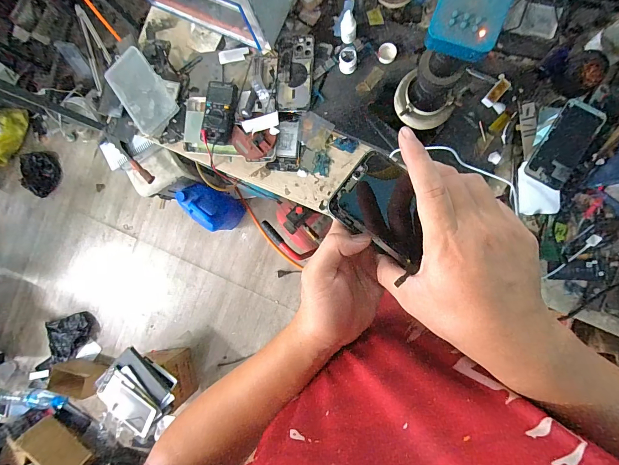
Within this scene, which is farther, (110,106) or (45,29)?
(45,29)

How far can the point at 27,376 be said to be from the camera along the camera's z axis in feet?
5.328

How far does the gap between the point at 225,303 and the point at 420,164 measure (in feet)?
4.612

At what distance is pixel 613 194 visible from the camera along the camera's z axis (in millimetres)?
551

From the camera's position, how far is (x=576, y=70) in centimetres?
59.3

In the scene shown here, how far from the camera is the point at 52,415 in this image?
1.499 meters

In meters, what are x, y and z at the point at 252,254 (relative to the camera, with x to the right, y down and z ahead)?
(-0.263, 0.100, 1.485)

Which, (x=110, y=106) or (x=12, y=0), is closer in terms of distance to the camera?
(x=110, y=106)

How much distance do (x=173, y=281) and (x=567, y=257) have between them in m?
1.477

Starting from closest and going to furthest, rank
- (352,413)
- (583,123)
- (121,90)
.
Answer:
(352,413)
(583,123)
(121,90)

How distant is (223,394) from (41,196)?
178.1 cm

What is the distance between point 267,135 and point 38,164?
150.9 cm

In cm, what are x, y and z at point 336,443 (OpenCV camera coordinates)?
(1.9, 15.0, 23.0)

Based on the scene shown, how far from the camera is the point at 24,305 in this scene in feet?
5.401

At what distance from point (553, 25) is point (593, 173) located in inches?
11.50

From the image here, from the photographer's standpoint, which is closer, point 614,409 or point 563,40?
point 614,409

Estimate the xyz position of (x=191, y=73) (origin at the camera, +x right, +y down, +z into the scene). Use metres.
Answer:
(-0.266, -0.356, 0.727)

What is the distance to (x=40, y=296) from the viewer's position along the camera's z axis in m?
1.626

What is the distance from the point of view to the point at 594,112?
573 millimetres

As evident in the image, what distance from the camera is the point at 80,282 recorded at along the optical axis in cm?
159.5

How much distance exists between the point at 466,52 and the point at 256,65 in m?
0.491

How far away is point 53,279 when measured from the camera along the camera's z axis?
160.4cm

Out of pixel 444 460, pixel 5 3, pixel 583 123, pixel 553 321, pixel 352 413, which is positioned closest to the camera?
pixel 444 460
